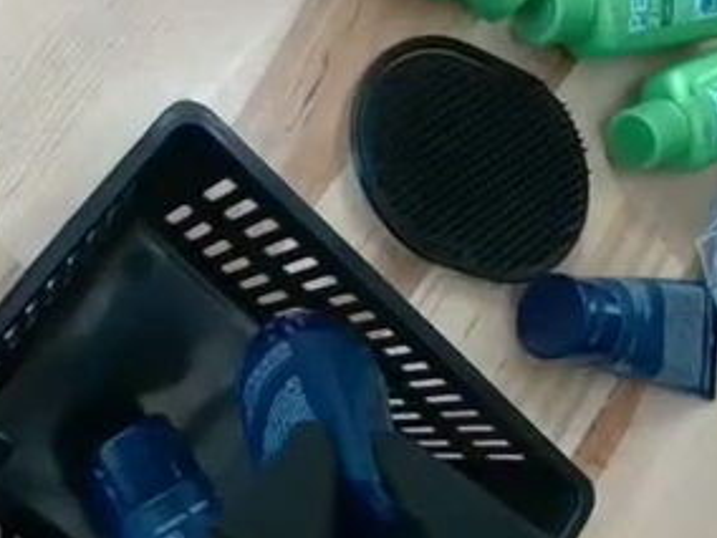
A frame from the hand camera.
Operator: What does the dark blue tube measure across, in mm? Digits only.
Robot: 33
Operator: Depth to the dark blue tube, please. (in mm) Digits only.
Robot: 271
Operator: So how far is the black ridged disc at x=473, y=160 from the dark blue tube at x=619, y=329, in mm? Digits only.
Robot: 74
